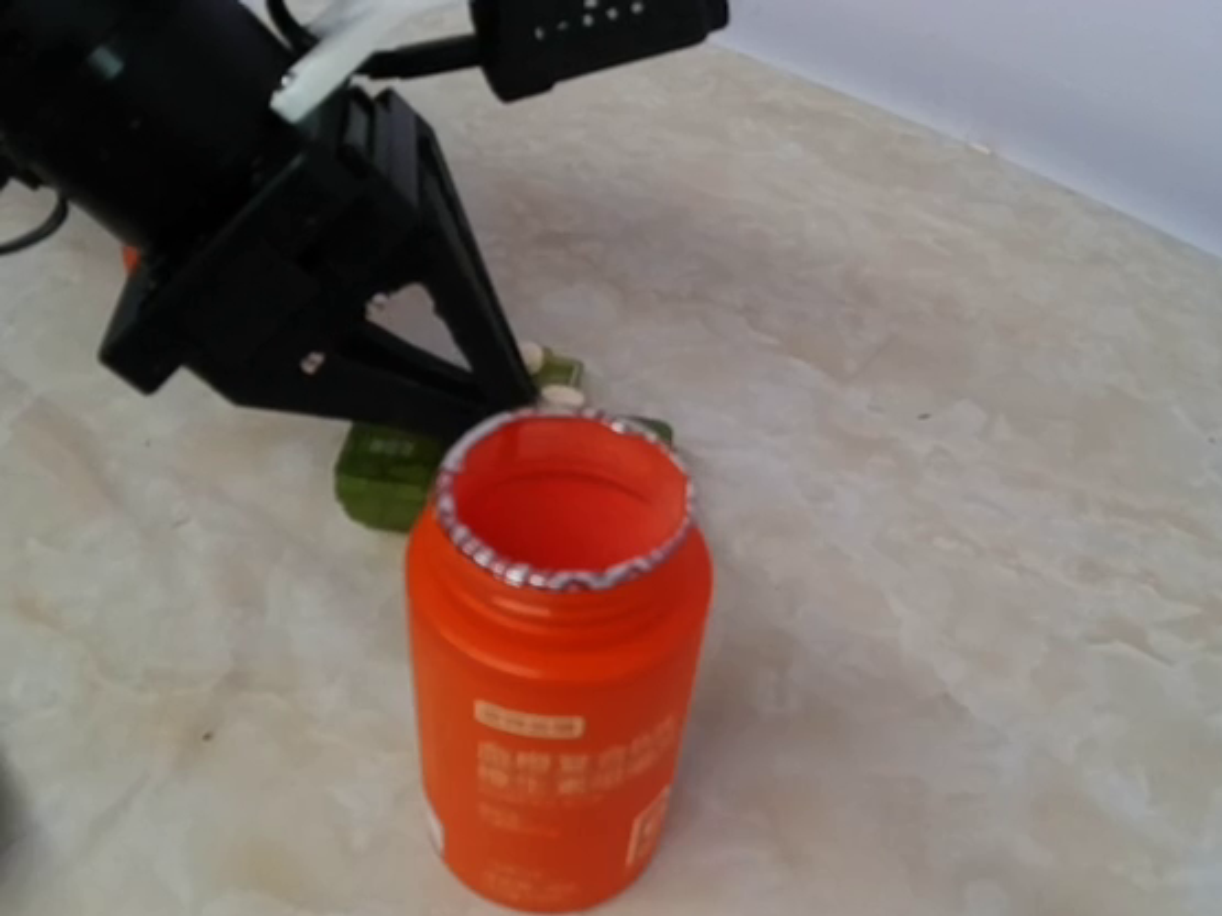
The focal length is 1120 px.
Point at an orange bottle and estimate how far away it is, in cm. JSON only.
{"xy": [560, 578], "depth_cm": 16.6}
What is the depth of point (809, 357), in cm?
38.5
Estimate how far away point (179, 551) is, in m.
0.289
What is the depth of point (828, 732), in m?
0.277
